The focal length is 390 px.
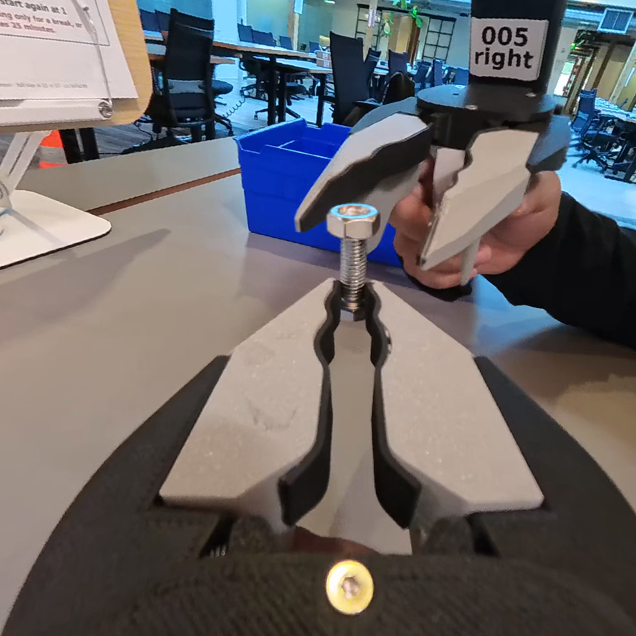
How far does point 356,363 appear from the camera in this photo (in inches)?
11.41

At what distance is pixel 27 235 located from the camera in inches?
15.56

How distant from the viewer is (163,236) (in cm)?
43.4

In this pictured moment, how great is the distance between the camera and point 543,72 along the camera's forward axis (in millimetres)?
195

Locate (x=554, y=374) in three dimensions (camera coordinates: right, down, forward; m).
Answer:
(0.195, 0.046, 0.297)

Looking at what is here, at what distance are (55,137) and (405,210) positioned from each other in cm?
187.6

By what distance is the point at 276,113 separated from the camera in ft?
14.767

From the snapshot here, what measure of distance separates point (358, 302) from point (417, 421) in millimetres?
68

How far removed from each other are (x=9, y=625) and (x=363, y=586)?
0.151 ft

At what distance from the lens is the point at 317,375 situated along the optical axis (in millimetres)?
90

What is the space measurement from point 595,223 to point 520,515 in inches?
11.77

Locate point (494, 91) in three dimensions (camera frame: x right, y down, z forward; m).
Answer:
(0.100, -0.127, 0.207)

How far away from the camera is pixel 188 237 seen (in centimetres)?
43.7

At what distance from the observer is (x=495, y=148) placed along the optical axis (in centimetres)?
15.8

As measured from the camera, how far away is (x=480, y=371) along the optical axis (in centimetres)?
8.8

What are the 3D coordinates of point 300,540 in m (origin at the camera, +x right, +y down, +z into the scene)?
(-0.006, 0.104, 0.182)
